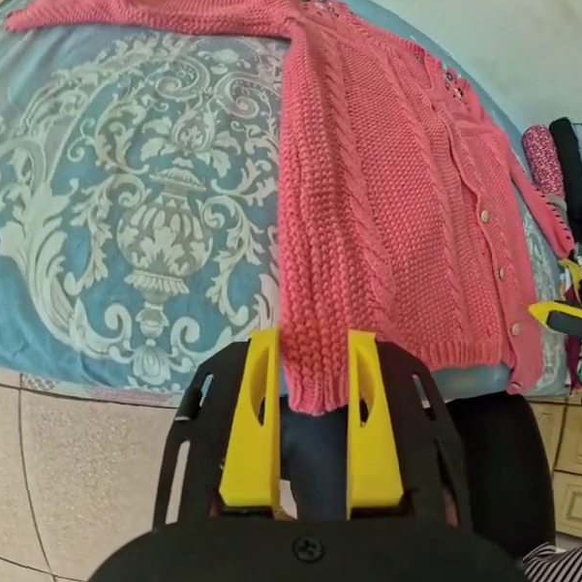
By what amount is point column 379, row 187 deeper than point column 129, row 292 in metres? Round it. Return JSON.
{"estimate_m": 0.10}
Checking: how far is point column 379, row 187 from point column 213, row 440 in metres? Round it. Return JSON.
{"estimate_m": 0.26}
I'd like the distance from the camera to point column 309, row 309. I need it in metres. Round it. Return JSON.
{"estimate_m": 0.18}
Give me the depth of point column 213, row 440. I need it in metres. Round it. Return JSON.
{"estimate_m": 0.07}
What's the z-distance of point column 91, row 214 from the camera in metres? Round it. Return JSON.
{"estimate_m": 0.16}
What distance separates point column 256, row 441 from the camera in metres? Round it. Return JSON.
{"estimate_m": 0.07}
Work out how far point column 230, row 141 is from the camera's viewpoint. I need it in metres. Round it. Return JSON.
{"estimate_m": 0.22}
